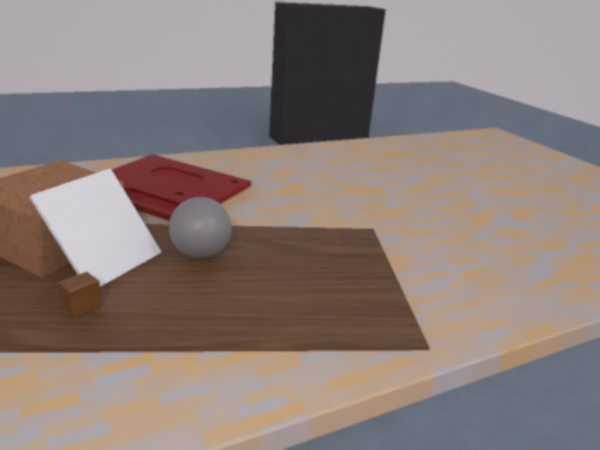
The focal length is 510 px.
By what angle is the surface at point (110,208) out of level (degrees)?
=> 49 degrees
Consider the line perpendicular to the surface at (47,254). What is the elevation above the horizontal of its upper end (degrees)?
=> 0 degrees
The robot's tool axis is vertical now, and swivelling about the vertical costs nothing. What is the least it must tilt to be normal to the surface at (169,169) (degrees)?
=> 5 degrees
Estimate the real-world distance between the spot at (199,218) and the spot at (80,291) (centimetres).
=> 13.4 centimetres
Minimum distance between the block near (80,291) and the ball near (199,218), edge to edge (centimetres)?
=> 9.5 centimetres
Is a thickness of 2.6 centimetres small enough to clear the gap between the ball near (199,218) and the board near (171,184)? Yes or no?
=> yes
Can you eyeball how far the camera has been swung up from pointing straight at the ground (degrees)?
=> 63 degrees
